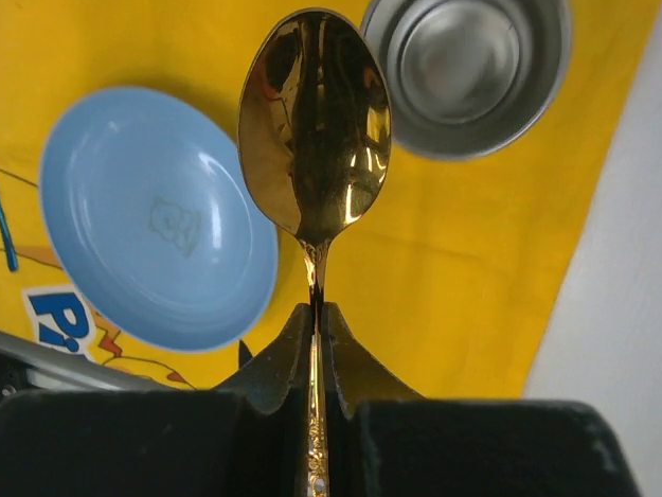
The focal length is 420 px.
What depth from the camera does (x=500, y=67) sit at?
0.221m

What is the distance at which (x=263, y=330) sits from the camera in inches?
13.14

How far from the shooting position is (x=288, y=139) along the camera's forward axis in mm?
120

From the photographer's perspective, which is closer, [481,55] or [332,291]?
[481,55]

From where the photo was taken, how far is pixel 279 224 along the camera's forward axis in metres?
0.130

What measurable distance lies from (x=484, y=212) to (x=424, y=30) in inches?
4.26

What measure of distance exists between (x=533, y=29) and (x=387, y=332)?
204 millimetres

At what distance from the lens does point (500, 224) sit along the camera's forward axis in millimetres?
251

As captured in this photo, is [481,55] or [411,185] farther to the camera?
[411,185]

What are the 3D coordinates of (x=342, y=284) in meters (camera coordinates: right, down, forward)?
(0.008, 0.026, 0.297)

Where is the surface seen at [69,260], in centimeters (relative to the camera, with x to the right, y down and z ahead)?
(-21.3, 1.0, 33.3)

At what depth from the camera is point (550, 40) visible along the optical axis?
0.526 ft

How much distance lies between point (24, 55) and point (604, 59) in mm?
376

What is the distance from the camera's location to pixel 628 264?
240 millimetres

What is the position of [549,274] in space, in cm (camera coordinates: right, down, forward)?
(13.4, 1.6, 25.4)

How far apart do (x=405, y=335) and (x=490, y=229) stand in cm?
9.7

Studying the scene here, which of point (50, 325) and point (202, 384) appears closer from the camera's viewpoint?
point (202, 384)

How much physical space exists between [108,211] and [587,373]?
36.8 centimetres

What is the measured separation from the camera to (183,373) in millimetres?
380

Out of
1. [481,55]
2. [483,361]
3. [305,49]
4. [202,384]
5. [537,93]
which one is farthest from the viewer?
[202,384]

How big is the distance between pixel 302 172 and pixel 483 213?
0.162 m

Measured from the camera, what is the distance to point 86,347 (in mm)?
406

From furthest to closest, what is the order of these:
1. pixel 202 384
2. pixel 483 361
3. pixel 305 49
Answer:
pixel 202 384 → pixel 483 361 → pixel 305 49
